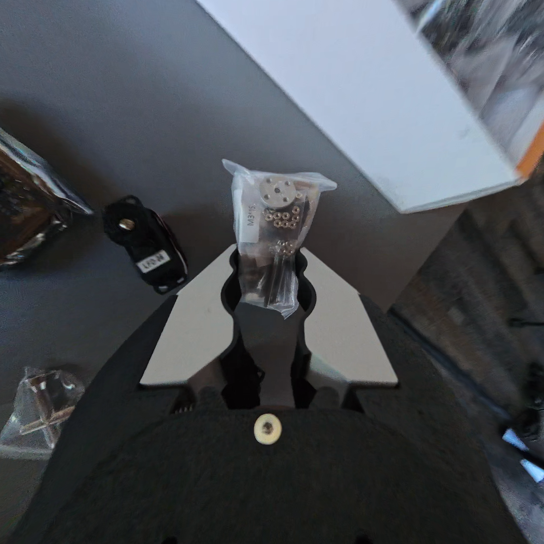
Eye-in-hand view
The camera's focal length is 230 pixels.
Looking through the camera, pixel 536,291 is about 58.7 inches away.
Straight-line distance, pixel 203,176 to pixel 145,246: 2.9 inches.
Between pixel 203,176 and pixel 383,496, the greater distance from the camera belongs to pixel 203,176.
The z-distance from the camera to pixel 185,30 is 6.2 inches.
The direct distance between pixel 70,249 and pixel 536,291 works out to 90.5 inches.
